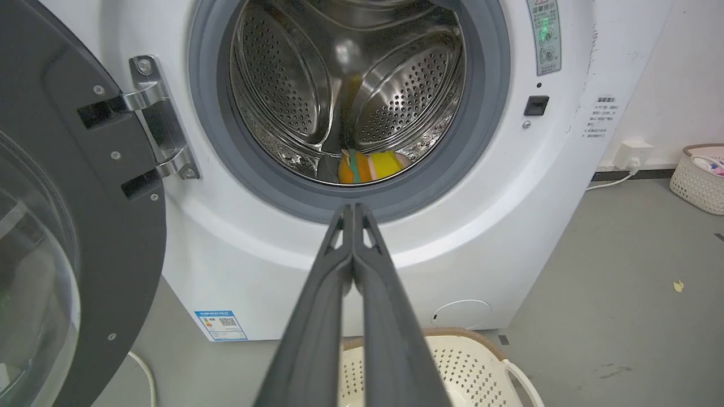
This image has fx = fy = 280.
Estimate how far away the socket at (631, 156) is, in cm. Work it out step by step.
Actual size ≈ 10.9 cm
Edges: (625, 170), (639, 140)
Size in pixels = √((639 - 625)² + (170 - 140)²) = 33 px
Distance from the camera = focal length · actual size / size in pixels = 280 · 10.9 / 33 = 92.5 cm
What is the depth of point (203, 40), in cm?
25.8
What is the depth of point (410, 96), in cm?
57.7
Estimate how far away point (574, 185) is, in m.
0.344
